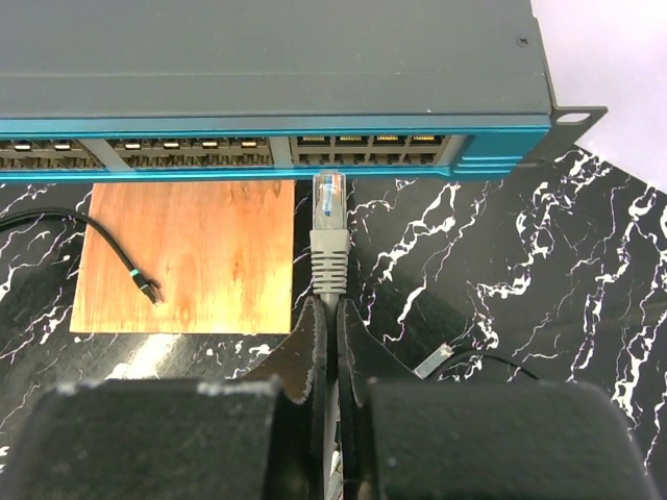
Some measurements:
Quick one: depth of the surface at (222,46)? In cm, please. 14.0
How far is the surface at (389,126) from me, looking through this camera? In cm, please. 13.4
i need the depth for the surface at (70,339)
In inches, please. 16.4
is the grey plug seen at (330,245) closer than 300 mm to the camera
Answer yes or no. Yes.
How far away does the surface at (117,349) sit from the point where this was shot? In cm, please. 41.7
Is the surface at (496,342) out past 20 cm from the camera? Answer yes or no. Yes.
